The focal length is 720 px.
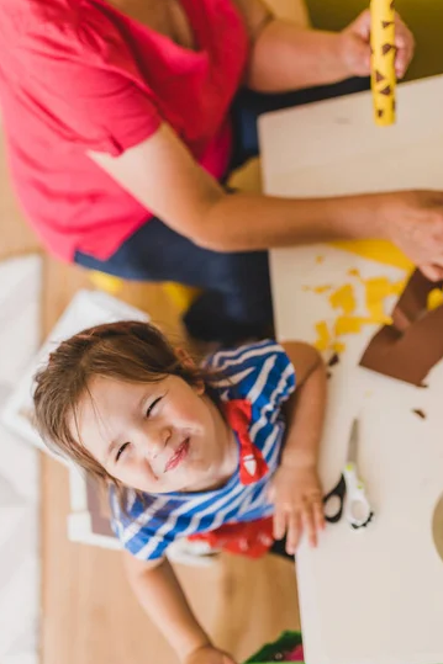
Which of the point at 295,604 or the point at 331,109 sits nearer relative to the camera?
the point at 331,109

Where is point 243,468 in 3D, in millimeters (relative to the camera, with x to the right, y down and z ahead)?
(25, 153, 809)

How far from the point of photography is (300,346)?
809mm

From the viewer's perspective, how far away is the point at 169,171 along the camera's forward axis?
2.75 ft

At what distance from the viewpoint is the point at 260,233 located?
34.0 inches

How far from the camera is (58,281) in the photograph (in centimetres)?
161

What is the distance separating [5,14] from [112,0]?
0.12 meters

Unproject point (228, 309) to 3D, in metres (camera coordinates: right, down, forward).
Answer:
(0.01, -0.04, 1.20)

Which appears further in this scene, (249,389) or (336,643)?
(249,389)

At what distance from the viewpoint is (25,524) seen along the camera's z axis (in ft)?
4.69

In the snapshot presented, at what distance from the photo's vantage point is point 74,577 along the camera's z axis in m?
1.37

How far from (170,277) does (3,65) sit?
397mm

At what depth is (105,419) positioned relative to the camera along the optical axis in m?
0.74

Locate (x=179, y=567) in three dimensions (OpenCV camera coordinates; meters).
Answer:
(-0.08, 0.42, 1.30)

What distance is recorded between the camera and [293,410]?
82 centimetres

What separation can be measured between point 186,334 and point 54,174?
46 cm

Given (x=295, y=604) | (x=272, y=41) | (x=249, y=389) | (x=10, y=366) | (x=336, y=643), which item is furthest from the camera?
(x=10, y=366)

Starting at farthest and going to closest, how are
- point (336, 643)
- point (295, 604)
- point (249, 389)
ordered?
point (295, 604), point (249, 389), point (336, 643)

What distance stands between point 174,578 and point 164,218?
0.44m

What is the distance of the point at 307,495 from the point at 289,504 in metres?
0.02

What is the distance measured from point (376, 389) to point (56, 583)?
0.88 metres

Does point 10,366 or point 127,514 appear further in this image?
point 10,366

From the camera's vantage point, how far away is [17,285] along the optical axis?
163cm
